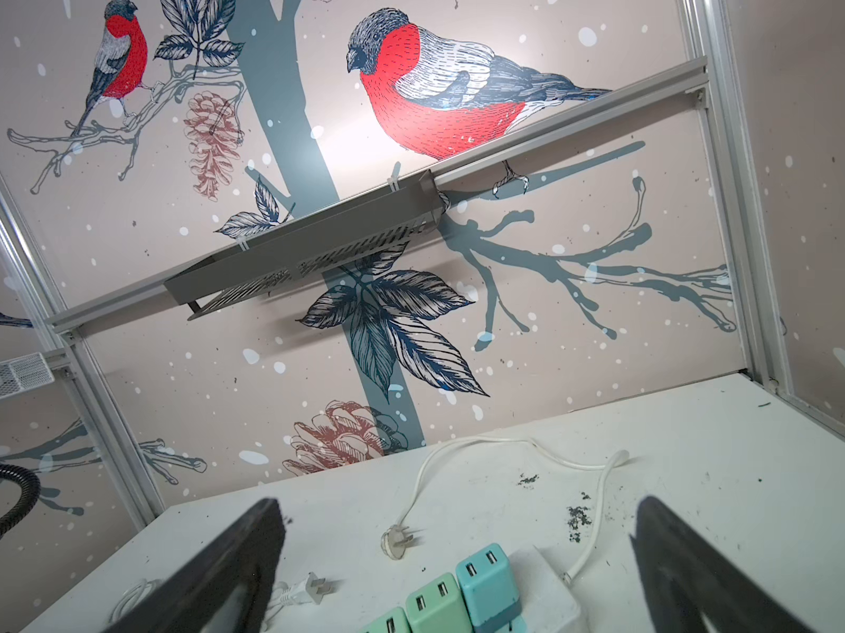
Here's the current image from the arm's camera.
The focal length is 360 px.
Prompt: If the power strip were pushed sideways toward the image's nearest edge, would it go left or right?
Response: right

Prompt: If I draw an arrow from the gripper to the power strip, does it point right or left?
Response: right

